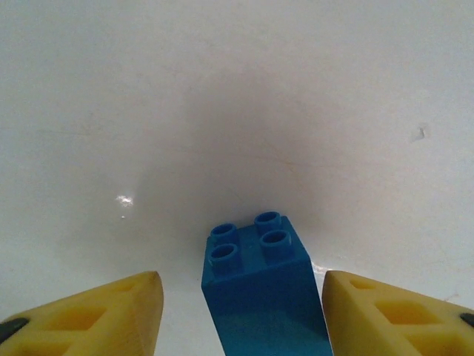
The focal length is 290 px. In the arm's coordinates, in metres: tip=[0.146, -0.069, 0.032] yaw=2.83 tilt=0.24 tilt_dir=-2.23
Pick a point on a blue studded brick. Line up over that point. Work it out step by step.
Blue studded brick: at (263, 297)
Where the gripper would land: (242, 286)
Error right in the picture ~ 0.005 m
Error up in the picture ~ 0.005 m (measured in the arm's xy plane; from this camera angle, the point appears below the landing spot)
Picture right, in the arm's axes = (cos(yaw), sin(yaw)) = (cos(2.83), sin(2.83)) = (-0.952, 0.307)
Picture up, in the arm's axes = (-sin(yaw), cos(yaw)) = (-0.307, -0.952)
Move = error right * picture right + error up * picture up = 0.005 * (-0.952, 0.307) + 0.005 * (-0.307, -0.952) = (-0.006, -0.003) m
Goal = tip + move = (0.146, -0.069) + (-0.006, -0.003) = (0.140, -0.072) m
Length of the move = sqrt((-0.006)**2 + (-0.003)**2) = 0.007 m
Lined up to begin with (within 0.02 m)? 0.007 < 0.02, so yes
